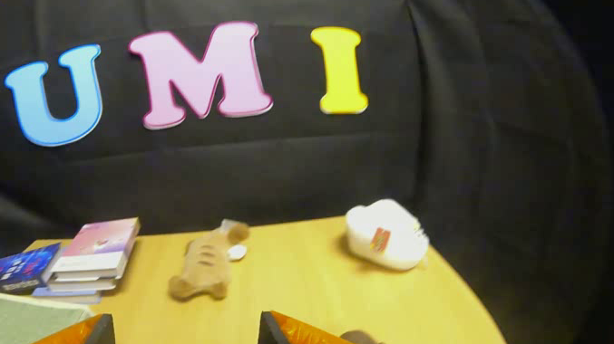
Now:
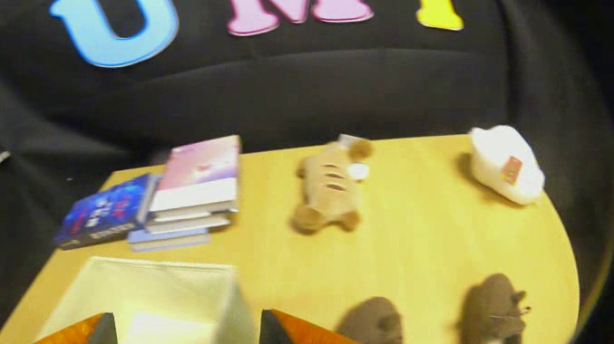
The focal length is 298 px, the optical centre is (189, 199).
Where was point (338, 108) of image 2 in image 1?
[229, 195]
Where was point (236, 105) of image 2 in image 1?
[140, 190]
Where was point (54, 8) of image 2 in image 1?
[8, 79]
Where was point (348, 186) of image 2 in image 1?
[218, 263]
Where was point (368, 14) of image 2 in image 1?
[268, 105]
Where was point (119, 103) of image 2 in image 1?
[44, 177]
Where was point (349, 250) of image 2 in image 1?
[215, 315]
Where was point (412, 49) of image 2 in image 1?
[308, 137]
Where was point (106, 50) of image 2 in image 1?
[42, 128]
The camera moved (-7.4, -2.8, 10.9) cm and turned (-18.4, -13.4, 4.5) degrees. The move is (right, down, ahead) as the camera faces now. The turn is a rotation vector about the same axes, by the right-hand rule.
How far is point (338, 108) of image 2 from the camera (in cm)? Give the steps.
Match in image 1: (229, 195)
Lens distortion: too large to triangulate
Depth: about 66.7 cm
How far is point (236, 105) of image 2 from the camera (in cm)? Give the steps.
Match in image 1: (140, 190)
Lens distortion: too large to triangulate
Depth: about 73.2 cm
